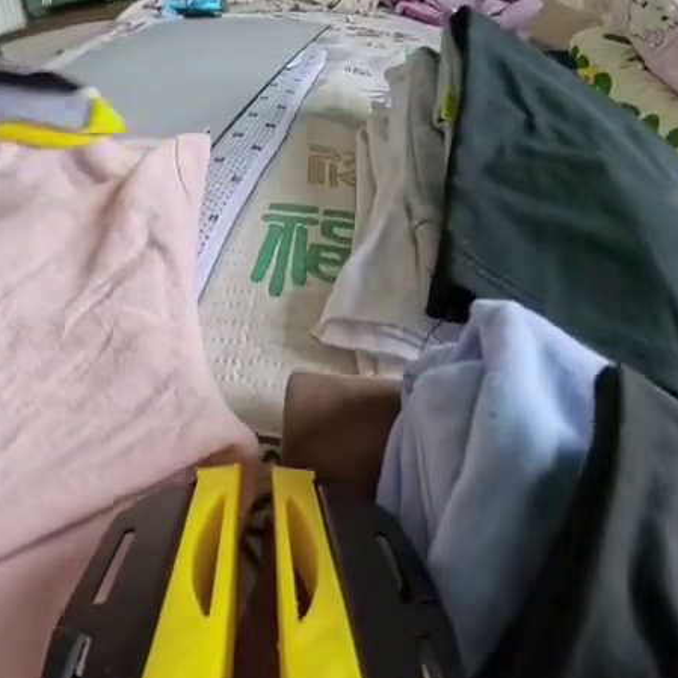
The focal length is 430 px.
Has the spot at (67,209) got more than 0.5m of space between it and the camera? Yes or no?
No
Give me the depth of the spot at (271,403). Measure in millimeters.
Approximately 240mm
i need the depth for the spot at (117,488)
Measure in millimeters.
Approximately 162mm
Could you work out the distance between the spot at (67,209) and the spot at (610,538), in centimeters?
Approximately 39.4cm
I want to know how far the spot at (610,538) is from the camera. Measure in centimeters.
Approximately 7.5cm
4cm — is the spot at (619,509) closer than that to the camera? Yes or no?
No
